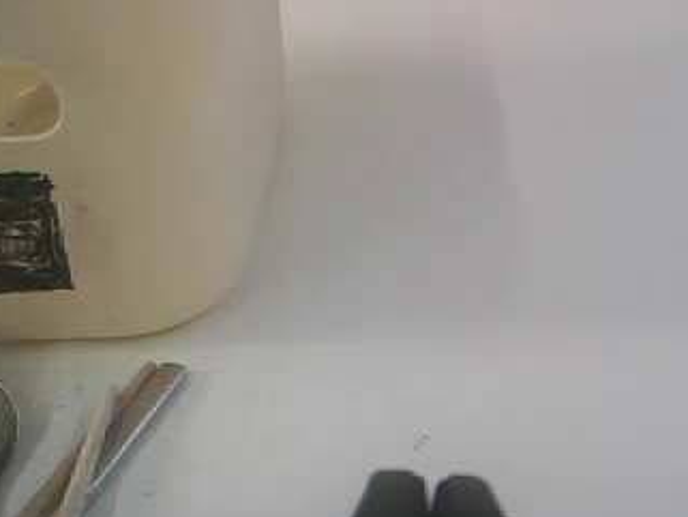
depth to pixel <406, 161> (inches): 19.4
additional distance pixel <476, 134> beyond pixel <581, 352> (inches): 5.5
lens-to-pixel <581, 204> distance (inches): 17.6
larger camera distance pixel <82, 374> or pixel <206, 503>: pixel <82, 374>
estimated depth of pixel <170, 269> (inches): 15.0
